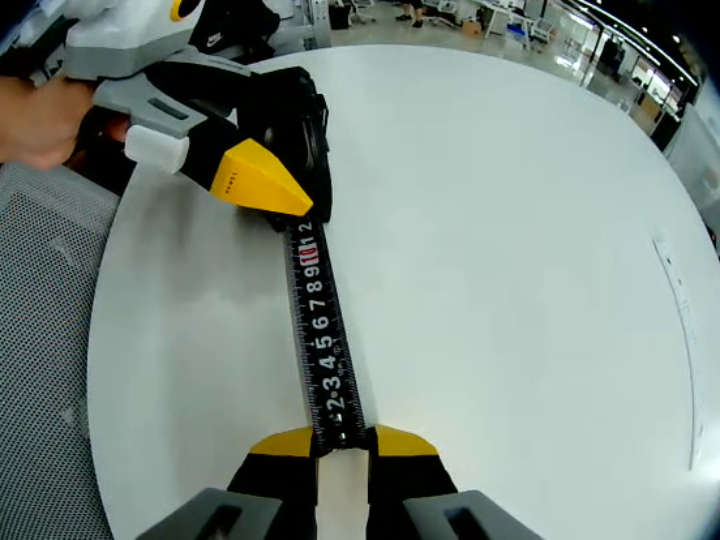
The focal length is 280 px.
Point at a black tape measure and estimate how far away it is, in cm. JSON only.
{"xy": [331, 391], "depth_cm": 11.0}
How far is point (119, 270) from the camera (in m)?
0.173
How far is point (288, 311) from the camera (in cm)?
15.2
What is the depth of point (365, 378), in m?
0.136
